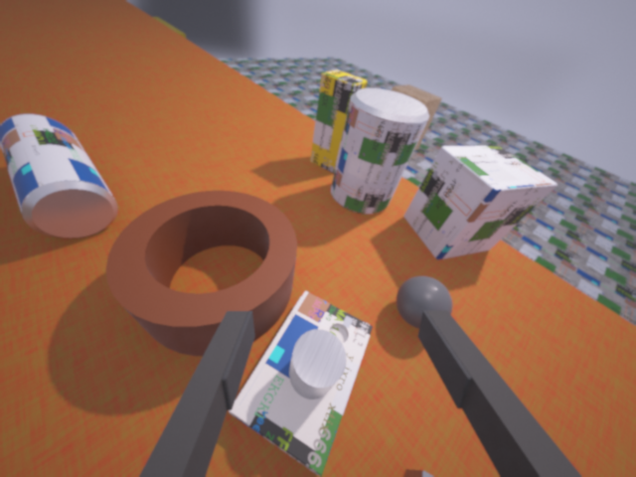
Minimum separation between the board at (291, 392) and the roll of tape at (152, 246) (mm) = 8
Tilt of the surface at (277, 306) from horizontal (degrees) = 90
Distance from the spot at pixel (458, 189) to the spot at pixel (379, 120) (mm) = 92
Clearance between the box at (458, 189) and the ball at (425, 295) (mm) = 55
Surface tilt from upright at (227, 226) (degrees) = 0
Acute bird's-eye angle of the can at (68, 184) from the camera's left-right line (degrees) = 46
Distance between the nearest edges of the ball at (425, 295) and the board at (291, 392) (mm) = 26
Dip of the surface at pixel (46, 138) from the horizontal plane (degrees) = 17
